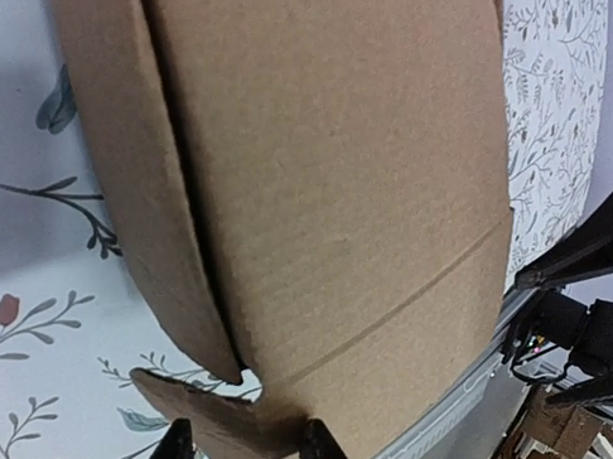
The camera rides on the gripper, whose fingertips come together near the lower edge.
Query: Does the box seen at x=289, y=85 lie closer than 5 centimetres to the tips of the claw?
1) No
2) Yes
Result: 1
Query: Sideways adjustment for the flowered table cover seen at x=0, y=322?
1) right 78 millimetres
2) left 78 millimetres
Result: 2
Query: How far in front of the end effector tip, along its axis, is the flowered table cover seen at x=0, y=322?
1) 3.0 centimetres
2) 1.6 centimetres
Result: 1
